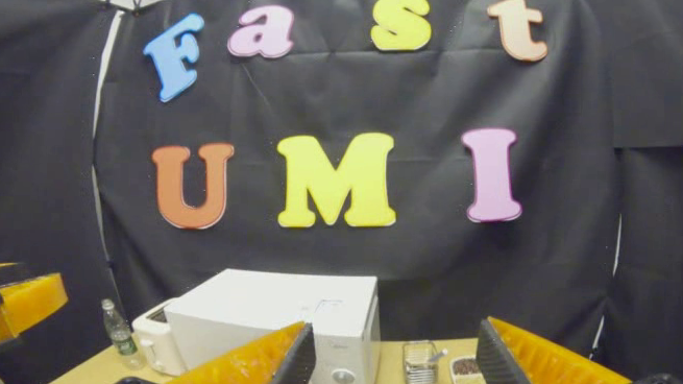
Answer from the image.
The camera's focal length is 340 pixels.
- Now find how far pixel [599, 322] is from pixel [186, 335].
(A) 69.7 cm
(B) 37.4 cm
(C) 129.7 cm
(D) 241.5 cm
- (C)
- Camera distance of pixel [599, 322]?
(A) 45.2 cm
(B) 24.0 cm
(C) 85.2 cm
(D) 160.7 cm
- (C)
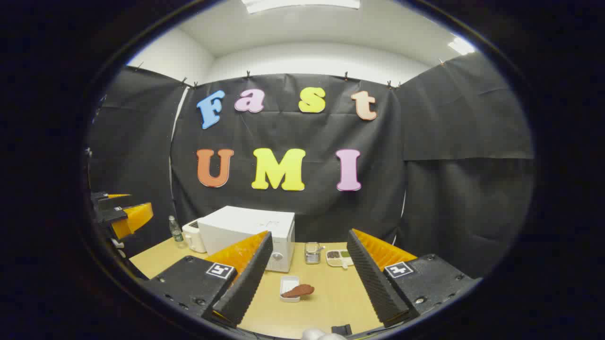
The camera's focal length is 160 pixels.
- Now find how far the divided dish at [339, 257] is from the microwave oven at [245, 231].
(A) 92.9 cm
(B) 50.6 cm
- (B)
- Camera distance of the metal cup at [312, 253]?
(A) 117.1 cm
(B) 66.5 cm
(C) 37.8 cm
(D) 21.5 cm
- (B)
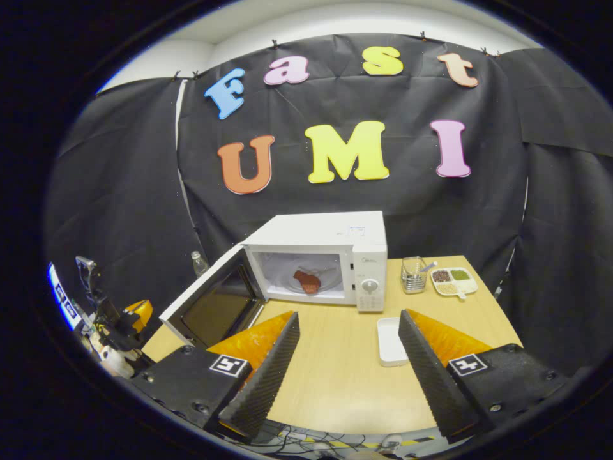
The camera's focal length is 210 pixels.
- Now find how far pixel [456, 117] is from the white microwave at [327, 246].
(A) 392.8 cm
(B) 88.3 cm
(C) 186.2 cm
(D) 41.9 cm
- (B)
- Camera distance of the white microwave at [327, 246]?
(A) 52.4 cm
(B) 108.1 cm
(C) 25.4 cm
(D) 12.3 cm
- (A)
